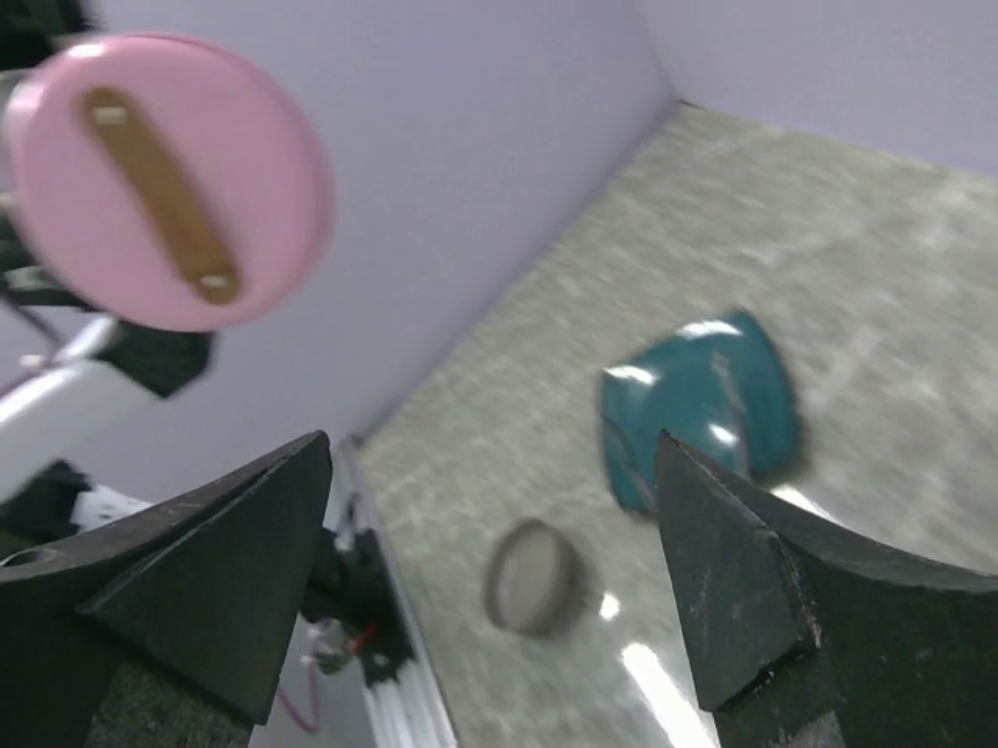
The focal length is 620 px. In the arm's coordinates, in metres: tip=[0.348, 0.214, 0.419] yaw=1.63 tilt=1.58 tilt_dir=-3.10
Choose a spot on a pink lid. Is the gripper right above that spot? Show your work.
Pink lid: at (251, 156)
Where the gripper would land: (879, 727)
Offset right in the image ≈ -0.065 m
Offset up in the image ≈ 0.118 m
Image right, in the arm's axes = (cos(yaw), sin(yaw)) = (cos(1.63), sin(1.63)) = (-0.059, 0.998)
Image up, in the arm's axes = (-sin(yaw), cos(yaw)) = (-0.998, -0.059)
Move = offset right · image right + offset up · image up = -0.065 · (-0.059, 0.998) + 0.118 · (-0.998, -0.059) = (-0.114, -0.072) m
New position = tip + move = (0.348, 0.214) + (-0.114, -0.072) = (0.234, 0.142) m
Distance to move = √((-0.114)² + (-0.072)²) = 0.135 m
Lined up (within 0.02 m)? 0.135 ≥ 0.02, so no
